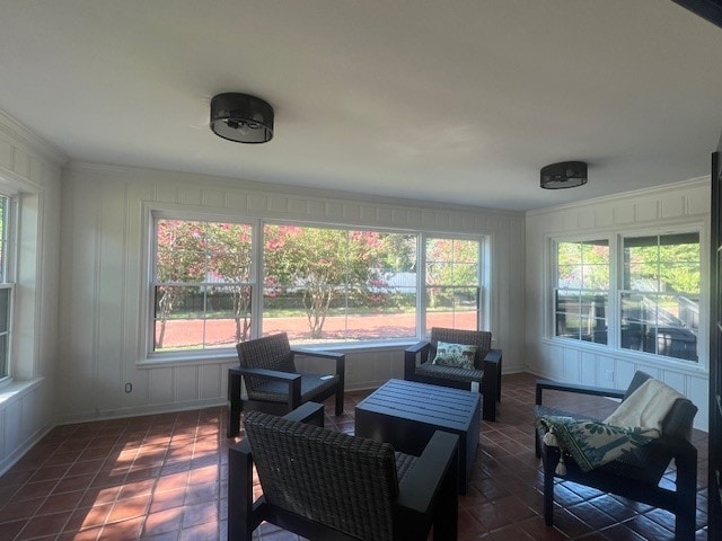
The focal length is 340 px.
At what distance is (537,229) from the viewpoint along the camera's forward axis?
499 cm

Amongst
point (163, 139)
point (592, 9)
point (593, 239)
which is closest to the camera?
point (592, 9)

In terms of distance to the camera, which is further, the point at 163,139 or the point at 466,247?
the point at 466,247

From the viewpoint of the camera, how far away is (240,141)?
7.10 feet

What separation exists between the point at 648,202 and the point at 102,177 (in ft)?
18.2

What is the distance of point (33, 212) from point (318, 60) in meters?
2.71

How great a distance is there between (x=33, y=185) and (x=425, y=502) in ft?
11.2

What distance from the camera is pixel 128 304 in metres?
3.30

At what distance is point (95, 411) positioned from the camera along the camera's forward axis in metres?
3.19

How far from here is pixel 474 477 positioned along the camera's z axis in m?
2.40

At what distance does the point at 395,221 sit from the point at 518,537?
3329mm

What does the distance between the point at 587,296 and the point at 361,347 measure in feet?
9.70

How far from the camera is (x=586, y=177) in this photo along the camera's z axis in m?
2.85

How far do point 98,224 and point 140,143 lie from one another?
1072mm

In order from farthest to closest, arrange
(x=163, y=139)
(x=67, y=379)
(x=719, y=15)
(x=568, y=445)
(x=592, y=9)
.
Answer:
(x=67, y=379)
(x=163, y=139)
(x=568, y=445)
(x=592, y=9)
(x=719, y=15)

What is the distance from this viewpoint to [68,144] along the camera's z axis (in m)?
2.71

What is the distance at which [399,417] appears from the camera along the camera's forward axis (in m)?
2.38

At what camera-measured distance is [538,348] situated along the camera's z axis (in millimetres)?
4957

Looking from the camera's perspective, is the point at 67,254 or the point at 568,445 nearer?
the point at 568,445

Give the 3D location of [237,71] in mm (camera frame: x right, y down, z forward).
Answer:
(-598, -963, 1668)

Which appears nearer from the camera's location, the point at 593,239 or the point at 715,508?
the point at 715,508

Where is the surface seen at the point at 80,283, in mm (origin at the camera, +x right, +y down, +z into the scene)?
(-2562, 119, 3150)

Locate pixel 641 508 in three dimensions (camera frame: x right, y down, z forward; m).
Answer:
(1.72, 1.46, 2.11)
